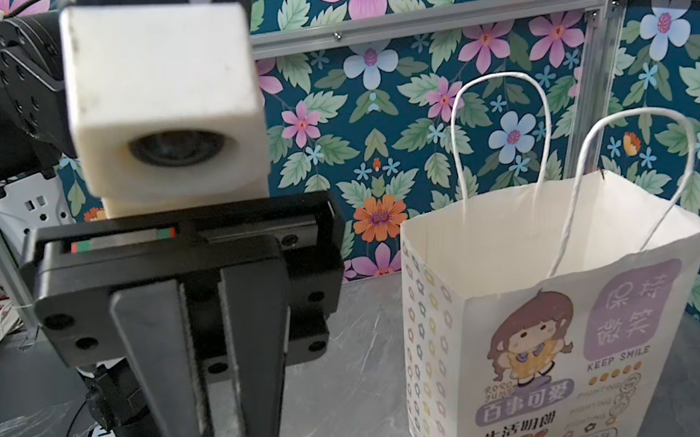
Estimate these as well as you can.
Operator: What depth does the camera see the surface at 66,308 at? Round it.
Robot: 13 centimetres
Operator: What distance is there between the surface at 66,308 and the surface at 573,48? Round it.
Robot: 85 centimetres
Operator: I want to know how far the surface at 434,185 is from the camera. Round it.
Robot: 85 centimetres
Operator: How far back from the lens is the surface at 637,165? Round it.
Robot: 76 centimetres
